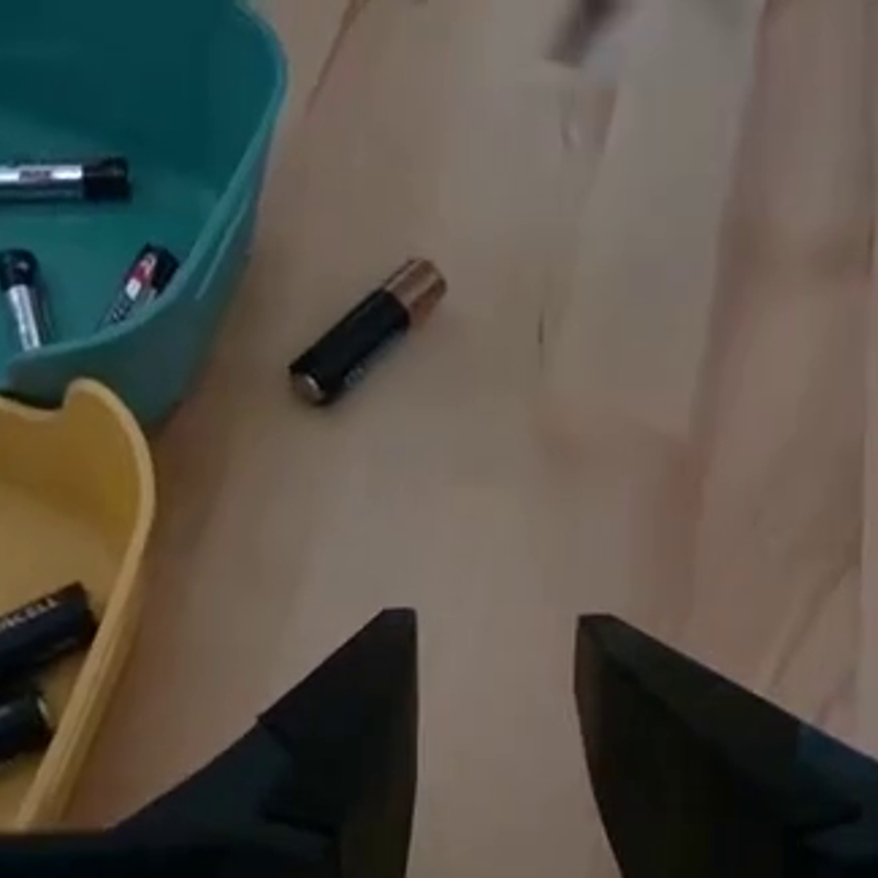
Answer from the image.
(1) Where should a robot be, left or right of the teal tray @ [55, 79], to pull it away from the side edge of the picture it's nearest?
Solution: right
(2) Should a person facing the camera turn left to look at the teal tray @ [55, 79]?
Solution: no
